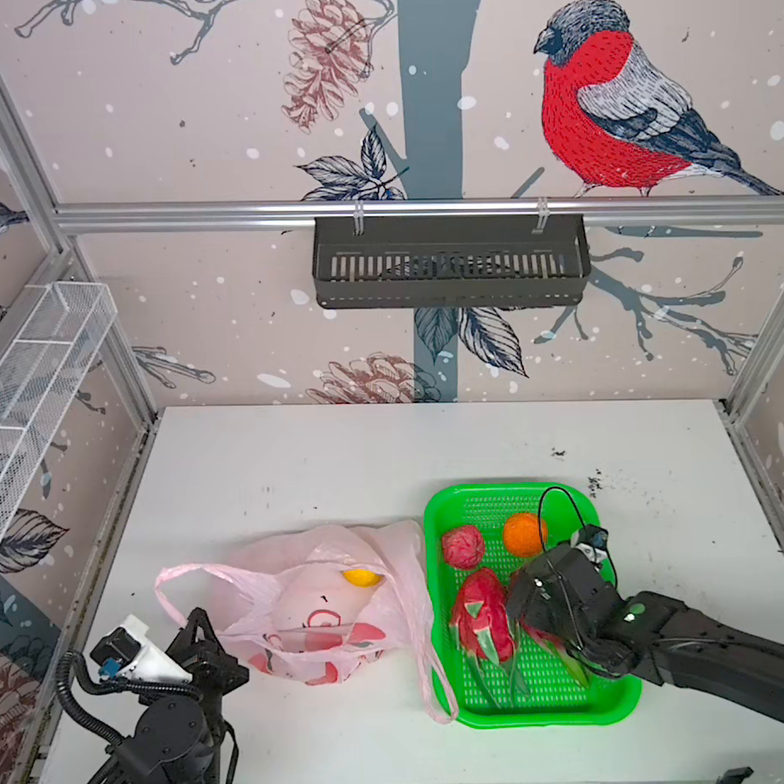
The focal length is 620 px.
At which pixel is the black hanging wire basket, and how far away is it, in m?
(393, 262), 1.103 m
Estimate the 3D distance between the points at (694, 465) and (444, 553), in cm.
53.7
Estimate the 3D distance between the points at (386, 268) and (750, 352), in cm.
71.9
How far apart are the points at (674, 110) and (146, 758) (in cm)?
102.9
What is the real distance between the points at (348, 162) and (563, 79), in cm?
32.6
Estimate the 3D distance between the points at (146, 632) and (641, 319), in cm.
97.7
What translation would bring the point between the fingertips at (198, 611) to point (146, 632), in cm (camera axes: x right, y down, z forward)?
-1.8, -0.3, -10.3
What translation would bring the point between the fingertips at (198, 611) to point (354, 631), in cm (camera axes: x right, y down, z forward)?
17.0, 5.8, 12.9
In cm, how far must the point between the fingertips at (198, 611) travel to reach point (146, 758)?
22.7
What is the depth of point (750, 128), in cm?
89.9
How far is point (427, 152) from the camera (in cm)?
93.5
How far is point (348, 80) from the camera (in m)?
0.860
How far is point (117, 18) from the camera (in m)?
0.795
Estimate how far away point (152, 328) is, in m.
1.144
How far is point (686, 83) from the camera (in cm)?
86.0
